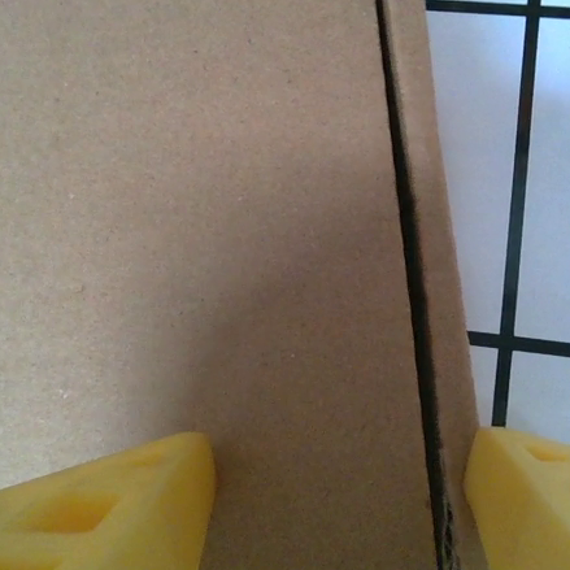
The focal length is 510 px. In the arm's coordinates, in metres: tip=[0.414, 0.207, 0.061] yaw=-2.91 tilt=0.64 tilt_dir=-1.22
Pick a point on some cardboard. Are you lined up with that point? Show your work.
Cardboard: at (70, 330)
Going straight down, the gripper lands at: (347, 450)
Offset right in the image ~ -0.058 m
Offset up in the image ~ 0.025 m
Image right, in the arm's axes = (cos(yaw), sin(yaw)) = (cos(-2.91), sin(-2.91)) = (-0.973, -0.230)
Image up, in the arm's axes = (-sin(yaw), cos(yaw)) = (0.230, -0.973)
Move = offset right * image right + offset up * image up = -0.058 * (-0.973, -0.230) + 0.025 * (0.230, -0.973) = (0.062, -0.011) m
Target = tip + move = (0.414, 0.207) + (0.062, -0.011) = (0.476, 0.196) m
Distance to move = sqrt(0.062**2 + (-0.011)**2) = 0.063 m
Lined up (within 0.02 m)? 0.063 >= 0.02, so no
